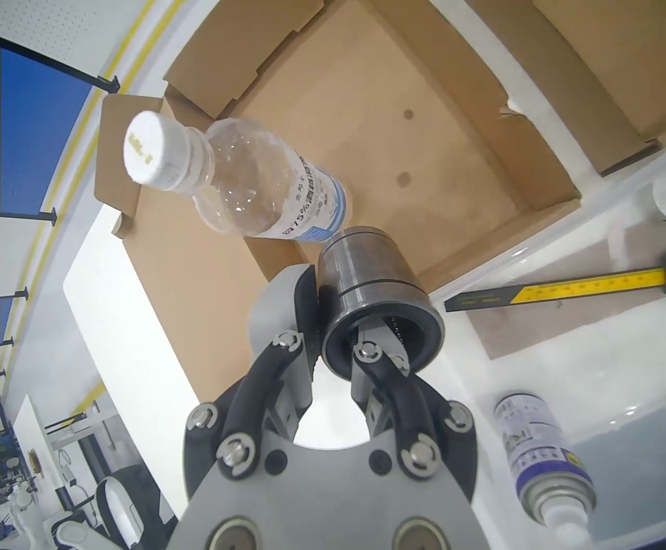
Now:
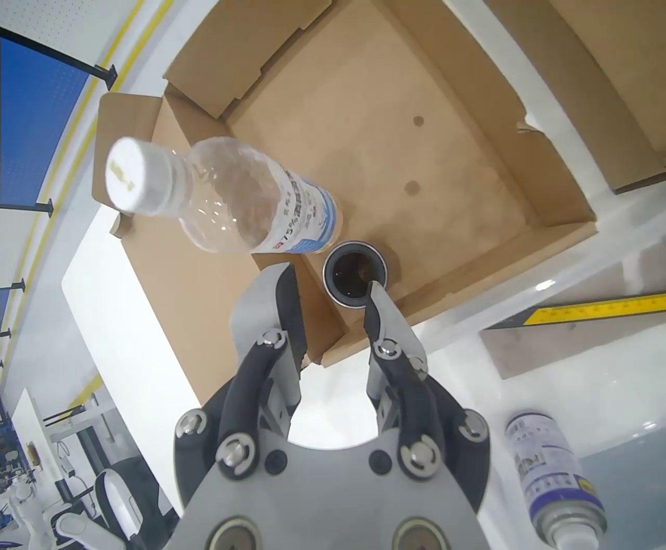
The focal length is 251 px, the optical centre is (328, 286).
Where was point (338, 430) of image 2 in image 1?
[337, 421]
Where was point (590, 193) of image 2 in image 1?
[574, 172]
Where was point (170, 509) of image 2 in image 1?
[172, 517]
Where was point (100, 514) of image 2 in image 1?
[101, 523]
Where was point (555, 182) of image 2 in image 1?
[537, 162]
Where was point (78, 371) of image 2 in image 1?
[80, 379]
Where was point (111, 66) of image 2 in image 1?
[114, 78]
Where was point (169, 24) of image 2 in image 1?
[170, 35]
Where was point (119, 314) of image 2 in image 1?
[121, 313]
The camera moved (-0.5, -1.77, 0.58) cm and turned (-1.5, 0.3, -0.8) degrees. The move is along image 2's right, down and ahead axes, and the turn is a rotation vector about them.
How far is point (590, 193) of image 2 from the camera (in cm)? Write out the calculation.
In image 1: (574, 172)
Lens distortion: too large to triangulate
Depth ≈ 17.6 cm
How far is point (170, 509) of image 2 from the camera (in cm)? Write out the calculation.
In image 1: (172, 517)
Lens distortion: too large to triangulate
Depth ≈ 175.2 cm
